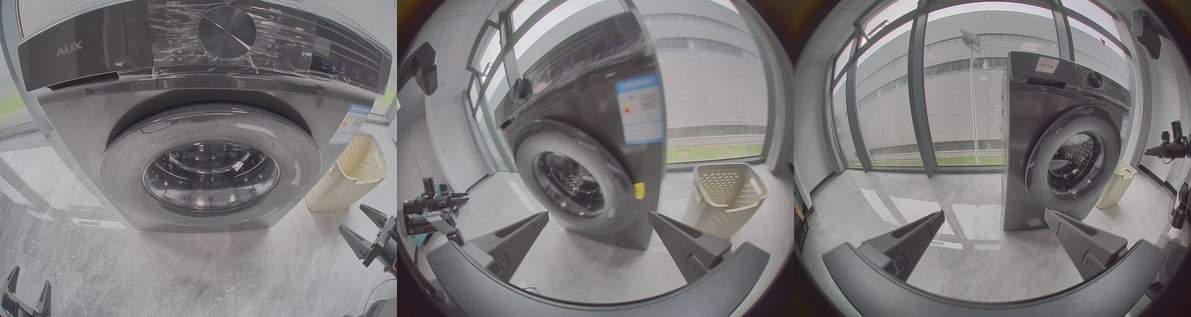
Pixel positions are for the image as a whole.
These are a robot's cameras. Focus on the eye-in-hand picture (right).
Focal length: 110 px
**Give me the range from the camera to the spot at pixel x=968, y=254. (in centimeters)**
approximately 44.5 centimeters

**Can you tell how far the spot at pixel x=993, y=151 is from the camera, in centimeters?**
approximately 116.3 centimeters

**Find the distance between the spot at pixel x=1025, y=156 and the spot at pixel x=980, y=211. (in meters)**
approximately 0.578 meters

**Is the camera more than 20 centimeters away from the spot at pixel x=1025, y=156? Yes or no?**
yes

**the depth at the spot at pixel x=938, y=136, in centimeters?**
approximately 108.7 centimeters

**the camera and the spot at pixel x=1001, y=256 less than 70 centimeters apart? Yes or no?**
yes

